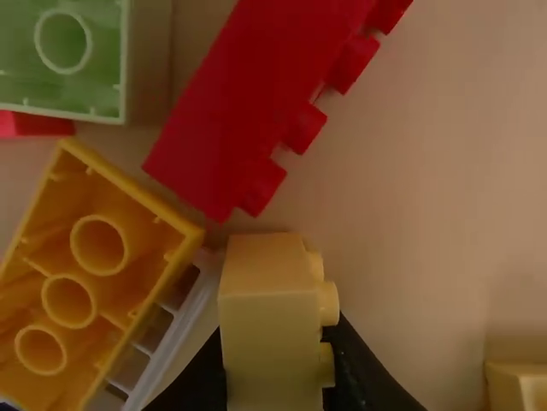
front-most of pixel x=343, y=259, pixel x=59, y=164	pixel x=59, y=164
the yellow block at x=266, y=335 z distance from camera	6.4 centimetres
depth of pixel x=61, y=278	7.4 centimetres
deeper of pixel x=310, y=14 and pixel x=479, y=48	pixel x=479, y=48
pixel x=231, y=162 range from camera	6.4 centimetres
